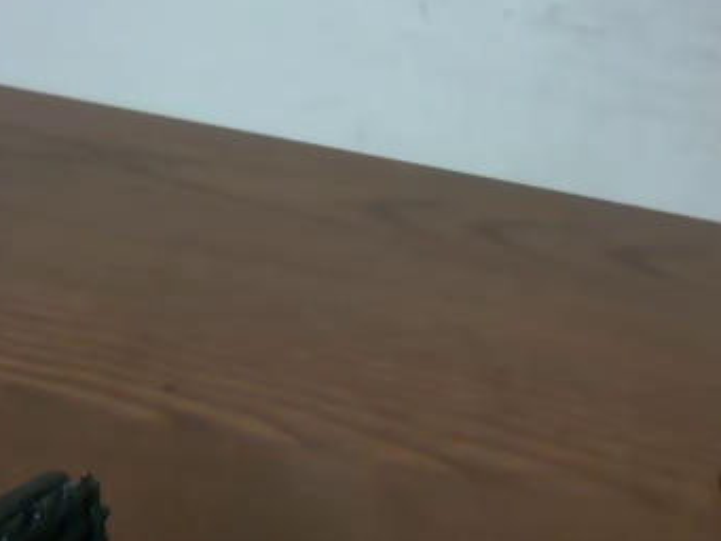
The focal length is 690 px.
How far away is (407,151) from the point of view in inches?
24.37

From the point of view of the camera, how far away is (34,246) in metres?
0.437

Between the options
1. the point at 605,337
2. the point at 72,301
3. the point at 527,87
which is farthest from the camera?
the point at 527,87

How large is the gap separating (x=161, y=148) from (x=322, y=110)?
0.459ft

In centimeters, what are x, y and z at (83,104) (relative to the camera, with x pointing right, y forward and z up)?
(-24.5, 63.7, 14.8)

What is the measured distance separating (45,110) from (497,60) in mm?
390

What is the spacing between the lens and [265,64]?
60.3cm

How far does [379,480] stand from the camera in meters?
0.311

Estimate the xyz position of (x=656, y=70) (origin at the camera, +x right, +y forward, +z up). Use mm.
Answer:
(246, 549, 166)

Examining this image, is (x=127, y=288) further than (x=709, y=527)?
Yes

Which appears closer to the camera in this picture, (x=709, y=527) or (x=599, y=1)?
(x=709, y=527)

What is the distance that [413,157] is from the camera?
2.039 feet

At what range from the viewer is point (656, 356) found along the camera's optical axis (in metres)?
0.417

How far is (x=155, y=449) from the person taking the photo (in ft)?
1.027

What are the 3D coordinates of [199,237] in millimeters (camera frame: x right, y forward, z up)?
(-106, 471, 22)

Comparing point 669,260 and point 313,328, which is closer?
point 313,328

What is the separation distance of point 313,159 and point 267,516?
36.9cm

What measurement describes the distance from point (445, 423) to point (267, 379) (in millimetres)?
94

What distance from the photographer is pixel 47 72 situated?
0.642 metres

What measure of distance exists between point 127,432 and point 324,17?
38.8 centimetres

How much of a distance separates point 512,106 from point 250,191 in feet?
0.767

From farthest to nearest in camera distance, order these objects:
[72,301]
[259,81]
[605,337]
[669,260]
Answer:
[259,81], [669,260], [605,337], [72,301]

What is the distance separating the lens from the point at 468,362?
0.391 meters
